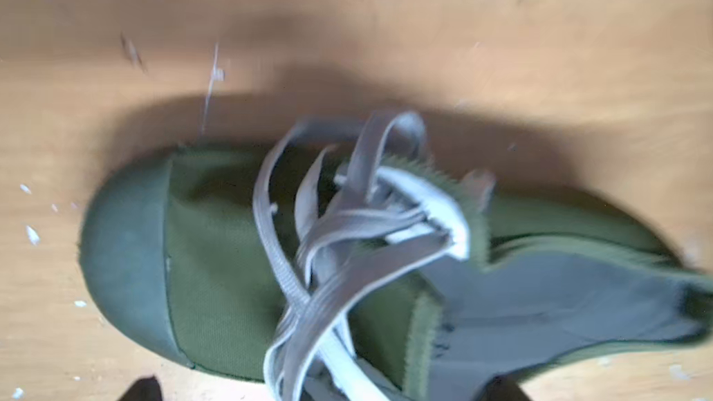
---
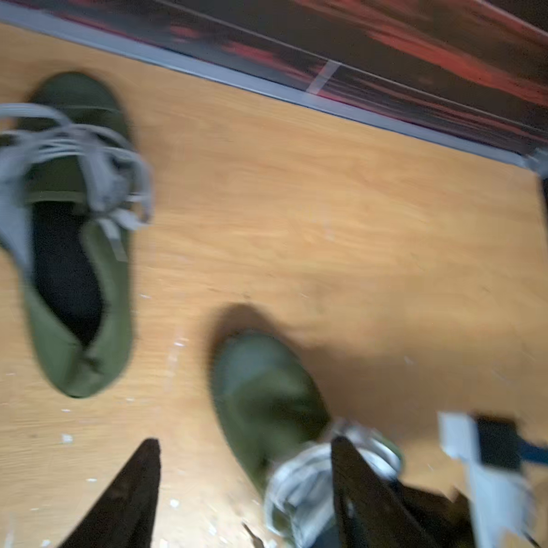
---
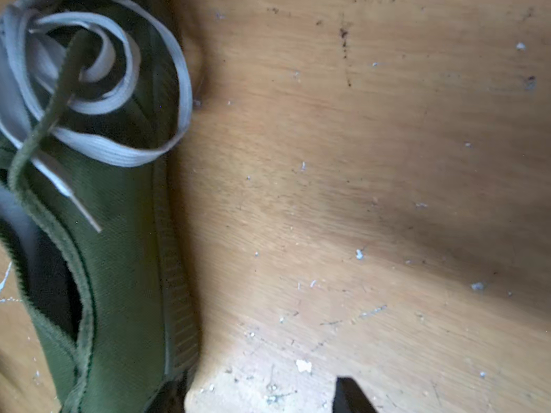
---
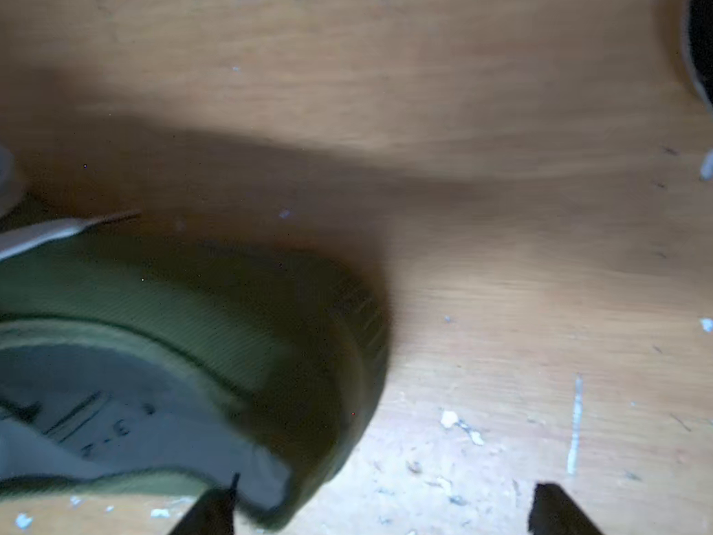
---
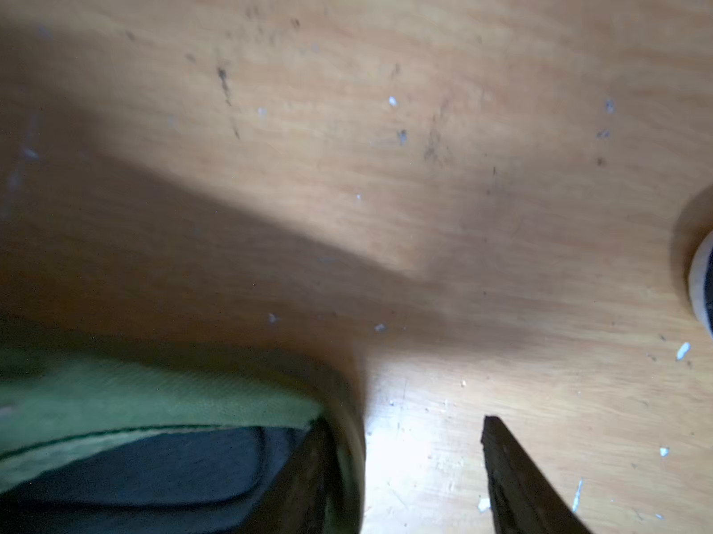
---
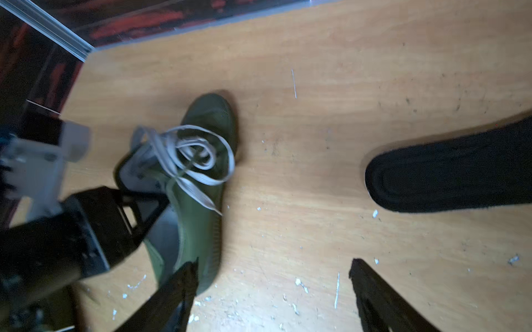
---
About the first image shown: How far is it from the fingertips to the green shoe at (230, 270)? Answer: Straight-line range from the fingertips to the green shoe at (230, 270): 0.097 metres.
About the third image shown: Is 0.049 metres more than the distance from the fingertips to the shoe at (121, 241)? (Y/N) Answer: N
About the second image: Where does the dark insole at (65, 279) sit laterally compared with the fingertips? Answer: The lateral offset of the dark insole at (65, 279) from the gripper fingertips is 0.124 metres left.
